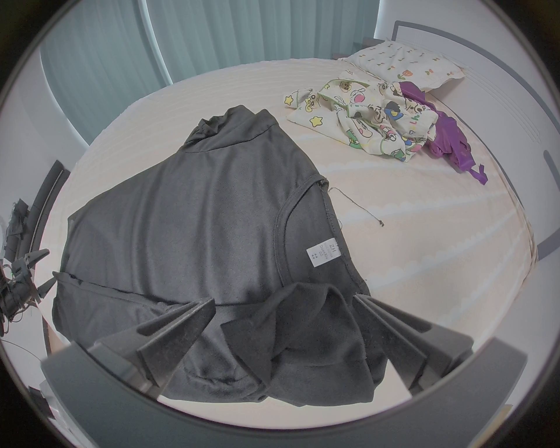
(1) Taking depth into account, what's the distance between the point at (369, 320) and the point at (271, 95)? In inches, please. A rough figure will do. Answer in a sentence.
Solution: The vector from the point at (369, 320) to the point at (271, 95) has a length of 19 in.
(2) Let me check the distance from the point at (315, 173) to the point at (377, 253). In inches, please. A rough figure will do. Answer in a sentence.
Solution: From the point at (315, 173) to the point at (377, 253) it is 5 in.
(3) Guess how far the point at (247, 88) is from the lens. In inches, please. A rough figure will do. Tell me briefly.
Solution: The depth of the point at (247, 88) is 15 in.
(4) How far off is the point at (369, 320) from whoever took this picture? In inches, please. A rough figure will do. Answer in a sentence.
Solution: The point at (369, 320) appears at a camera distance of 3 in.
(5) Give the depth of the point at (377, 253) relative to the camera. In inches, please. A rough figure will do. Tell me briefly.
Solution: The point at (377, 253) sits 6 in from the camera.
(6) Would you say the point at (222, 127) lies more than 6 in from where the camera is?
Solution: Yes
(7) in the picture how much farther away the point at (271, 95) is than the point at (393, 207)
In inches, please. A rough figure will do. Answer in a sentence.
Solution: With the point at (393, 207) set to zero depth, the point at (271, 95) sits at 6 in.
